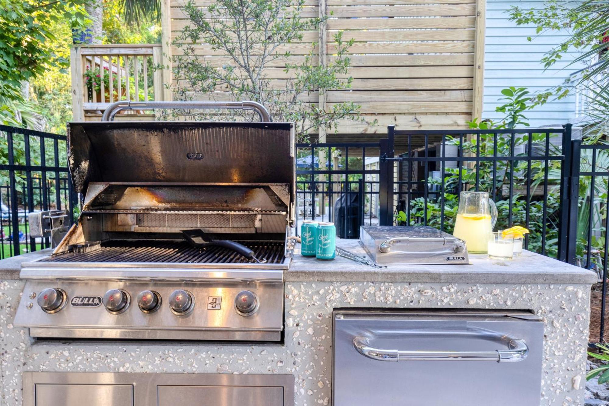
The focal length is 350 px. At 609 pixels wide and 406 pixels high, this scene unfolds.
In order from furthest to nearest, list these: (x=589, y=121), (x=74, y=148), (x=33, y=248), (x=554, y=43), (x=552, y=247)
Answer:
(x=554, y=43), (x=552, y=247), (x=589, y=121), (x=33, y=248), (x=74, y=148)

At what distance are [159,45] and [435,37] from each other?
13.9ft

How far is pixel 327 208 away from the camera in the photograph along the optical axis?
7.11 m

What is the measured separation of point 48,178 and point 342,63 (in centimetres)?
412

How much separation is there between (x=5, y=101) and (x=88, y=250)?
413cm

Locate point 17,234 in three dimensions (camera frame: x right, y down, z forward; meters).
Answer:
(-1.98, 0.22, 2.40)

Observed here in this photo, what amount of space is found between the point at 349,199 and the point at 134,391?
2722 millimetres

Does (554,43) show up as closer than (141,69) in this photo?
Yes

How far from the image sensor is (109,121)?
6.41 ft

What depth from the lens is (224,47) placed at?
466cm

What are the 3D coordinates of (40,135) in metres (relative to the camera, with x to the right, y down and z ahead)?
(-1.75, -0.45, 2.32)

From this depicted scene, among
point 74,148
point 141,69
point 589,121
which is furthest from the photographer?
point 141,69

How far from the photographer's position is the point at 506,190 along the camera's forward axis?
448cm

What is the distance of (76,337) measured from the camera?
1.45m

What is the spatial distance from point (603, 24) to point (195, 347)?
364cm

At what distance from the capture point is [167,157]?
1935 mm

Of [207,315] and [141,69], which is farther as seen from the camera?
[141,69]

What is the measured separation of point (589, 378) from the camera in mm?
2100

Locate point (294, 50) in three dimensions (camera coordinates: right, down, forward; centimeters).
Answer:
(-16, -237, 543)

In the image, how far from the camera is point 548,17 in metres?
4.09

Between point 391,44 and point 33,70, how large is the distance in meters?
5.10

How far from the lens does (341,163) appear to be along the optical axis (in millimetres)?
12438

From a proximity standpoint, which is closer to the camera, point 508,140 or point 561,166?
point 561,166
